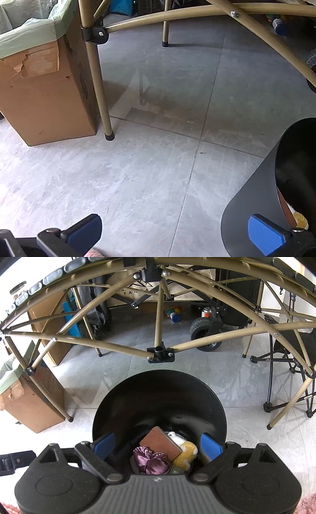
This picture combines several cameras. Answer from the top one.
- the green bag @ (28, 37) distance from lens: 12.0 inches.
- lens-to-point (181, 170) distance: 20.8 inches.
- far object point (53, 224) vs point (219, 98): Point (219, 98).
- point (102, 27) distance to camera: 12.4 inches.
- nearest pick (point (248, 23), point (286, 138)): Point (248, 23).
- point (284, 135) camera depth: 10.4 inches.
